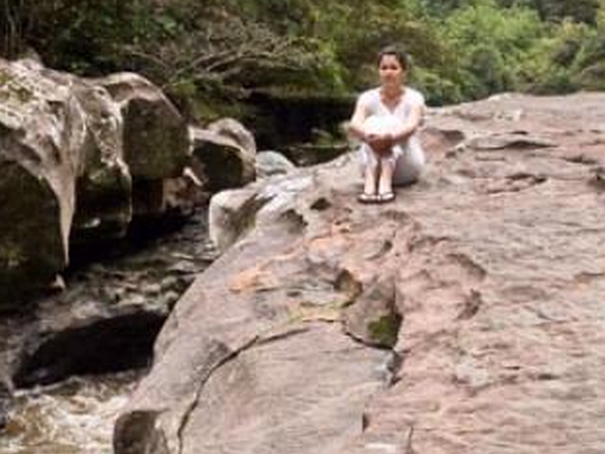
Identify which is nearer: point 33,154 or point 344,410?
point 344,410

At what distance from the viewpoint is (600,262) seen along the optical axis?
5.18 m

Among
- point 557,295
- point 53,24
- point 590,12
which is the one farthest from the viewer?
point 590,12

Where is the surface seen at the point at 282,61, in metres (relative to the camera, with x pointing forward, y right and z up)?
(22.92, -0.35, 2.70)

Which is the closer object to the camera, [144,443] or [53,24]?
[144,443]

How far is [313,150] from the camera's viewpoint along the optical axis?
25.0 meters

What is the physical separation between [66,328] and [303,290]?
23.8 ft

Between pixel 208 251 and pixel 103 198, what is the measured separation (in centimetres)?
168

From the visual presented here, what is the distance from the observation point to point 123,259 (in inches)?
552

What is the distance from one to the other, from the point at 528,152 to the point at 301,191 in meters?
1.30

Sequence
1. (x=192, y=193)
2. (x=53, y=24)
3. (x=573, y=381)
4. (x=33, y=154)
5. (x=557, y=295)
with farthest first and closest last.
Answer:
(x=53, y=24) > (x=192, y=193) > (x=33, y=154) > (x=557, y=295) > (x=573, y=381)

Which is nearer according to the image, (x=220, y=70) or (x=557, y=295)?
(x=557, y=295)

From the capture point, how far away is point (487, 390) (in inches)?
156

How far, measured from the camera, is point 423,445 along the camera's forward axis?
3.61 meters

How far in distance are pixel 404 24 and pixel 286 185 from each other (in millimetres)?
22325

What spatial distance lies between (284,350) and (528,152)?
10.7 ft

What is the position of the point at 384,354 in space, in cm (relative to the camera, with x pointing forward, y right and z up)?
(479, 28, -44)

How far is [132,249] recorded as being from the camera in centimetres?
1421

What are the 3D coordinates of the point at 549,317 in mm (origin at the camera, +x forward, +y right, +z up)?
(4587, 791, -294)

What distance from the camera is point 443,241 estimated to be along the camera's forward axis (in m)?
5.75

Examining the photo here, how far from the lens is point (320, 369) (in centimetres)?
469

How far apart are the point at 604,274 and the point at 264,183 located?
14.2 ft

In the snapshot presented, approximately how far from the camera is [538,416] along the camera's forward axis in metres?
3.71
